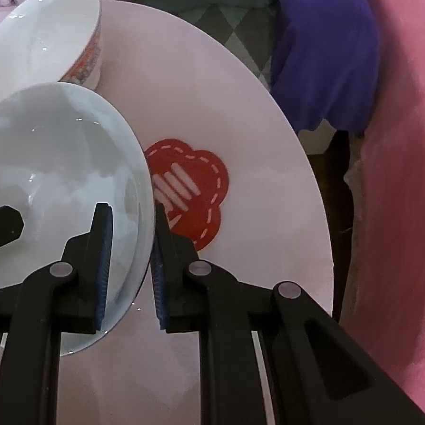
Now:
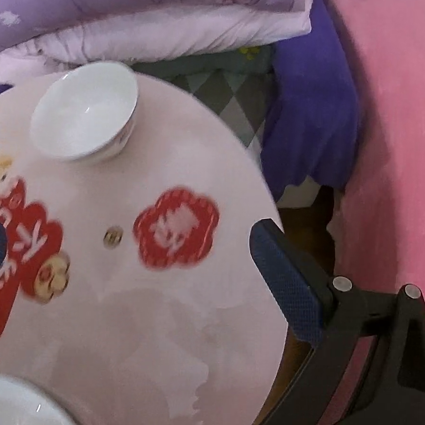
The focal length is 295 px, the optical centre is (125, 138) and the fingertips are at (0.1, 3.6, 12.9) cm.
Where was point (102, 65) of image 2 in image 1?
out of view
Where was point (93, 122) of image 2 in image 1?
[47, 56]
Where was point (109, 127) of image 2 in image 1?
[66, 57]
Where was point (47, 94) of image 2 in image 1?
out of view
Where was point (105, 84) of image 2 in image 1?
[62, 7]
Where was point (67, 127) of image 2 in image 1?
[17, 67]
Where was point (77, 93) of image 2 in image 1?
[29, 25]
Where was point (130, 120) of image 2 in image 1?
[92, 47]
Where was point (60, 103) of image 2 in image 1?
[9, 40]
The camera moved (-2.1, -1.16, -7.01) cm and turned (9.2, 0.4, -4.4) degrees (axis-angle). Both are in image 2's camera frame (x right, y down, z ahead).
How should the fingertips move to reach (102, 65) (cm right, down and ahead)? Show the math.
Same point in image 1: out of view, so can't triangulate
Depth ≈ 27.5 cm
Right of the camera ≈ -2.2 cm
Down from the camera ≈ -7.0 cm
Offset = (right, down, depth) − fingertips = (-2.2, -7.0, 27.5) − (0.1, 3.6, 12.9) = (-2.3, -10.6, 14.6) cm
Is that point where the fingertips would close? no
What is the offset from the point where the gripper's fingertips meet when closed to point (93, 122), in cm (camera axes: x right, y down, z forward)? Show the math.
Same point in image 1: (47, 56)
Lens distortion: small
With the camera's turn undone = (47, 56) rotated by (-9.2, -0.4, 4.4) degrees = (52, 100)
Parallax in x = 52 − 93 = -41 px
Pixels from centre = 52 − 125 = -73 px
Depth = (focal length × move right − pixels from centre × move ahead) / parallax = (295 × (-2.1) − (-73) × (-7.01)) / (-41) = (-619.5 − 511.73) / (-41) = -1131.23 / (-41) = 27.6 cm
Right of the camera = (x − centre x) × depth / focal length = (93 − 125) × 27.6 / 295 = -3.0 cm
Down from the camera = (y − centre y) × depth / focal length = (122 − 138) × 27.6 / 295 = -1.5 cm
Offset = (right, down, depth) − fingertips = (-3.0, -1.5, 27.6) − (0.1, 3.6, 12.9) = (-3.1, -5.1, 14.7) cm
Is that point where the fingertips would close? no
